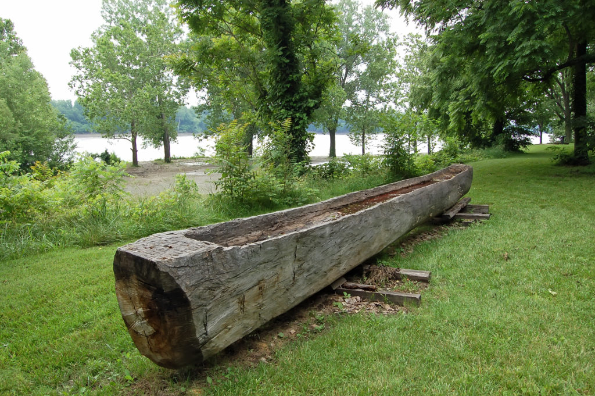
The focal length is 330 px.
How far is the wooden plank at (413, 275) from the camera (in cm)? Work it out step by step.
Edge pixels: (396, 273), (431, 277)
True size ~ 35.8 cm
Apparent size = sqrt((431 - 396)**2 + (277 - 273)**2) = 35 px
Depth = focal length * true size / apparent size = 330 * 35.8 / 35 = 337.5 cm
